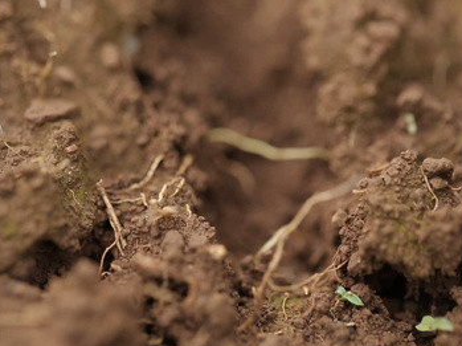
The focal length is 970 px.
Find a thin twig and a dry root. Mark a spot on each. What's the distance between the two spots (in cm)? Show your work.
Thin twig: at (266, 147), depth ≈ 42.4 cm
Dry root: at (281, 243), depth ≈ 36.1 cm
Difference in the image plane ≈ 3.9 cm
Depth difference = 42.4 − 36.1 = 6.3 cm
Total distance = √(difference in the image plane² + depth difference²) = √(3.9² + 6.3²) = 7.4 cm
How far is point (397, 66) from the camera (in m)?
0.40
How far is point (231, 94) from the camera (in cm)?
45.0
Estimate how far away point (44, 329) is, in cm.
29.2
